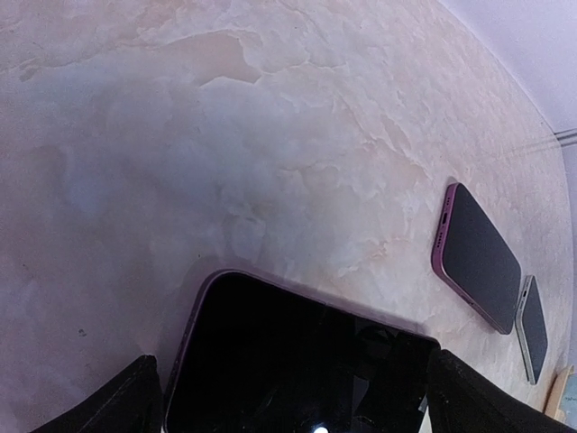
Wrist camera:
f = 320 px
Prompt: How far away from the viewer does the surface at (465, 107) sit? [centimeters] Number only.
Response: 24.2

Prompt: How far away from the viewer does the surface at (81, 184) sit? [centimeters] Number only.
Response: 9.2

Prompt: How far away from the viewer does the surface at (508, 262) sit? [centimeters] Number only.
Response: 23.7

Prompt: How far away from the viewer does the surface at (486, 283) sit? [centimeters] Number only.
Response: 20.9

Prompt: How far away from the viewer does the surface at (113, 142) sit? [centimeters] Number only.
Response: 9.9

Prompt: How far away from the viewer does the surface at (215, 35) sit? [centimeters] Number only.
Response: 12.5

